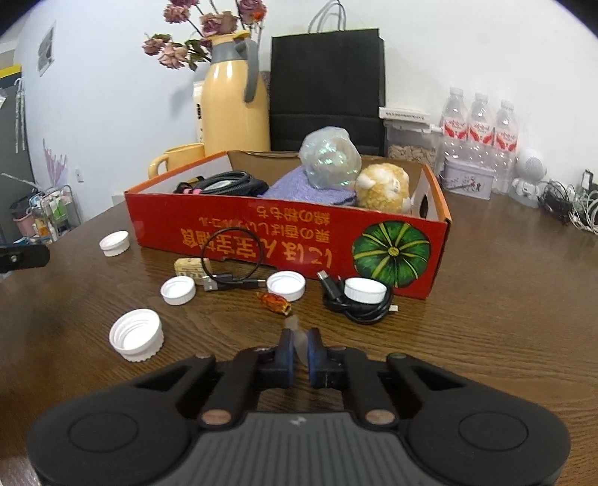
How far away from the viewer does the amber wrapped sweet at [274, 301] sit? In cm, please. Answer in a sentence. From where the picture was taken, the amber wrapped sweet at [274, 301] is about 19.9 centimetres away.
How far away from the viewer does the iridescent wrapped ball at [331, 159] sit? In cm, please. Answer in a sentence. From where the picture was taken, the iridescent wrapped ball at [331, 159] is about 26.6 centimetres away.
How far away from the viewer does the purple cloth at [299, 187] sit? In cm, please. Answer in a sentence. From where the picture was taken, the purple cloth at [299, 187] is about 27.5 centimetres away.
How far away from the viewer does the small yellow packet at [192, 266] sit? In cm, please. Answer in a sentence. From where the picture was taken, the small yellow packet at [192, 266] is about 22.7 centimetres away.
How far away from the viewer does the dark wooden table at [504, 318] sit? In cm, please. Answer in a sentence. From where the picture was taken, the dark wooden table at [504, 318] is about 18.8 centimetres away.
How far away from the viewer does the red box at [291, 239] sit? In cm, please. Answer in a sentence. From where the picture was taken, the red box at [291, 239] is about 22.3 centimetres away.
